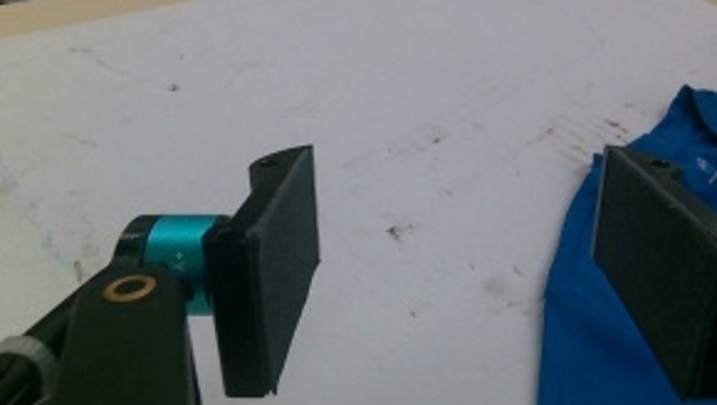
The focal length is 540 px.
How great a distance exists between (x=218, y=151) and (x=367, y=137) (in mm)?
78

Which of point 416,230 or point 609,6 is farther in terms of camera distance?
point 609,6

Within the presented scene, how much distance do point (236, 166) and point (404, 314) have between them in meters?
0.11

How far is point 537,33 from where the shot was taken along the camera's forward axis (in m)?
0.42

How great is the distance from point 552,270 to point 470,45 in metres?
0.21

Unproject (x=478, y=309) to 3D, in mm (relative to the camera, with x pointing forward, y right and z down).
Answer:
(223, 50, 45)

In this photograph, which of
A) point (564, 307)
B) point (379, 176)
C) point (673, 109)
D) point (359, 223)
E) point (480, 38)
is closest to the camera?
point (564, 307)

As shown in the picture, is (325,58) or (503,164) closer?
(503,164)

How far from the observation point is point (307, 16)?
1.283ft

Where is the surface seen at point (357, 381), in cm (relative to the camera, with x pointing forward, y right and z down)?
(19.6, 0.0, 6.4)

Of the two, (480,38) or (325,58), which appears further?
(480,38)

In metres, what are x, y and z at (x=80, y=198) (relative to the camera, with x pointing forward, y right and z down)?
(0.245, -0.120, -0.002)

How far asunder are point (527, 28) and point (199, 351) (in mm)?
357

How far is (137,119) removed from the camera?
28.7 cm

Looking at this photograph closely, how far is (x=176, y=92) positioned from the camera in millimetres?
307

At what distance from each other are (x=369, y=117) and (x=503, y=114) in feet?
0.28

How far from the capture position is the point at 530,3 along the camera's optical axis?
46.2 cm

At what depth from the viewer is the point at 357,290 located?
22.4cm

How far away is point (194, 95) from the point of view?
30.8cm

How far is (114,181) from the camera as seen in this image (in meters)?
0.26

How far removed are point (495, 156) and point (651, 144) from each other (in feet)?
0.34

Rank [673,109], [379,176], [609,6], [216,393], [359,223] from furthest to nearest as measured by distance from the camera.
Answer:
[609,6] → [673,109] → [379,176] → [359,223] → [216,393]

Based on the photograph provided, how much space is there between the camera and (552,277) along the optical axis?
0.763ft
